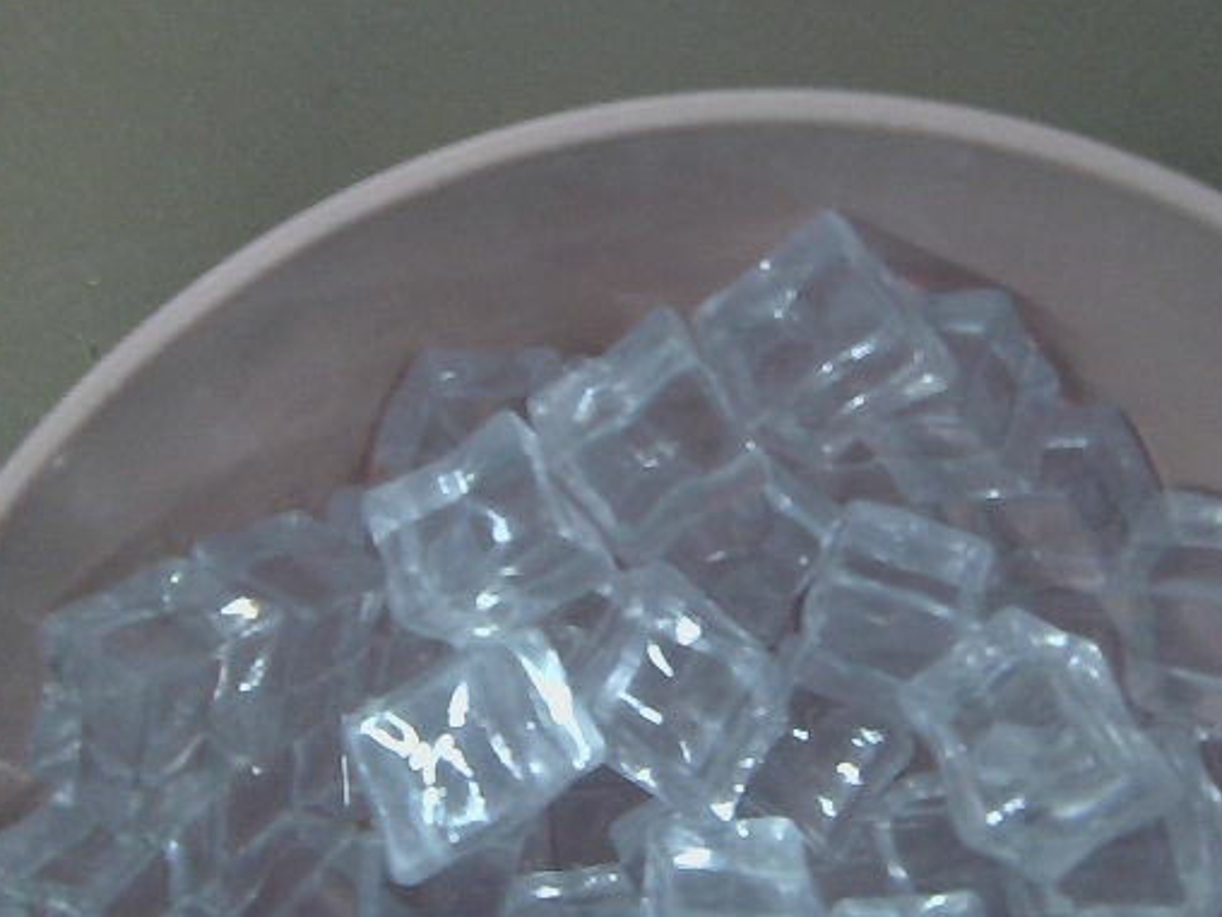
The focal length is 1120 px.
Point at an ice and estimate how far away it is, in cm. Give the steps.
Pixel: (1050, 771)
Edge pixels: (962, 639), (1096, 847)
Size in the image = √((1096 - 962)² + (847 - 639)²) = 247 px
Real size ≈ 3.2 cm
Depth = focal length × real size / size in the image = 1120 × 3.2 / 247 = 14.5 cm
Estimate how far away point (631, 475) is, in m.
0.148
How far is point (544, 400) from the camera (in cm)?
15.1
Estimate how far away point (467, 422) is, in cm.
15.7
